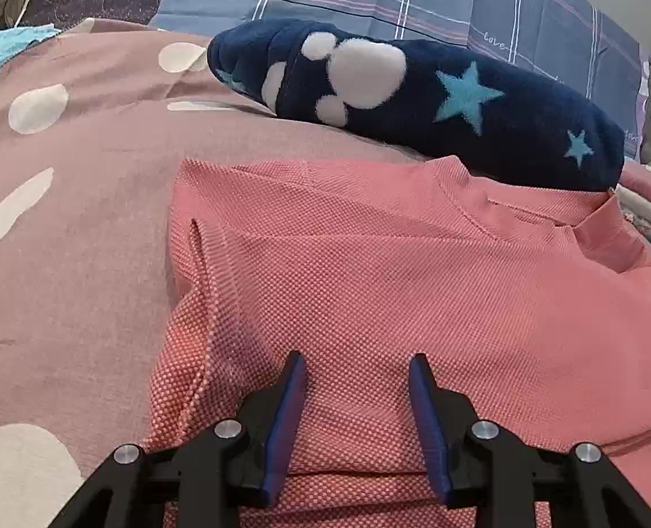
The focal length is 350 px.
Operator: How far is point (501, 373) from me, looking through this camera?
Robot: 11.9 centimetres
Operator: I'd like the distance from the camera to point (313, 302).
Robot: 13.0 centimetres
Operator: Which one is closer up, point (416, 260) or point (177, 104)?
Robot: point (416, 260)
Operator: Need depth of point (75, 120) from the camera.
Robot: 24.8 centimetres
